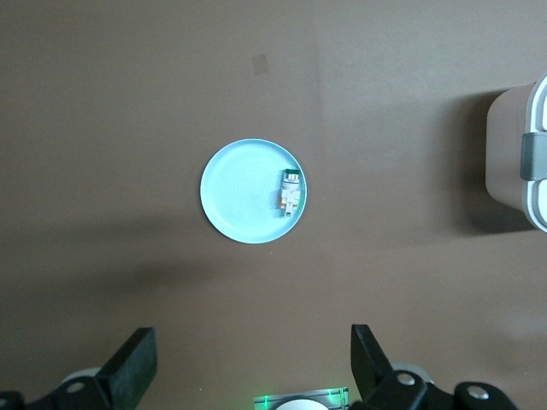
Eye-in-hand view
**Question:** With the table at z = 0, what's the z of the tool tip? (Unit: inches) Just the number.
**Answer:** 17.2

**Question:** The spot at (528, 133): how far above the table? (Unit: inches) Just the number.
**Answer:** 5.7

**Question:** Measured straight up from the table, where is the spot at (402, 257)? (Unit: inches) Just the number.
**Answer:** 0.0

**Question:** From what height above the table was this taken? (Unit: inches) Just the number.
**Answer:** 23.1

